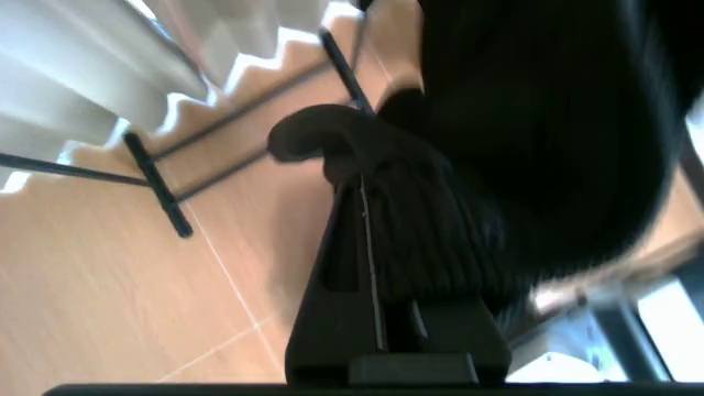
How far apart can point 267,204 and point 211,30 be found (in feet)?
1.78

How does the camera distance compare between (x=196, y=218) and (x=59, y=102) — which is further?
(x=196, y=218)

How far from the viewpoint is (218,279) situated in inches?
46.62

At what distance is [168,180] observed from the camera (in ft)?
3.92

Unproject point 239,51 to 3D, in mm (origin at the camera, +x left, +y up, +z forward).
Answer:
(362, 479, 1166)

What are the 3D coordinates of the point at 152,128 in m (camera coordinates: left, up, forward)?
(0.638, 0.225, 1.152)

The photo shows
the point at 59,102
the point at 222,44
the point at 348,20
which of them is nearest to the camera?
the point at 59,102

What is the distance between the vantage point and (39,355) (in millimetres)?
1118

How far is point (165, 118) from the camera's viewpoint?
1.20 metres

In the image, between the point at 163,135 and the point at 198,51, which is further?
the point at 163,135

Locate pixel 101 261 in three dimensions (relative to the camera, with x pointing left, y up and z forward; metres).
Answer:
(0.808, -0.206, 1.157)

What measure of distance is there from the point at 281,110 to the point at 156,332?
0.84 meters

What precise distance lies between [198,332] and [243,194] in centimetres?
47.7

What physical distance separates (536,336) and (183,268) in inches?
43.13

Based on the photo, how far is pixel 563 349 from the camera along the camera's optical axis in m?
0.37

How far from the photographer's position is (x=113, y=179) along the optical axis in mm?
951

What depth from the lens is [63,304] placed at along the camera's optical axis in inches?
44.76

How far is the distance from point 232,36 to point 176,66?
207 millimetres

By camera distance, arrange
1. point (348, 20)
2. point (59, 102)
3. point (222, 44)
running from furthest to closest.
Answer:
point (348, 20), point (222, 44), point (59, 102)

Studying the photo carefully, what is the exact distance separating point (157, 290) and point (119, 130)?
54.5 cm

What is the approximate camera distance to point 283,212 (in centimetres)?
121.1

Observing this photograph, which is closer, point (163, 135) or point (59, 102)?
point (59, 102)

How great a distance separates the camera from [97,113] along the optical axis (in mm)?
1027
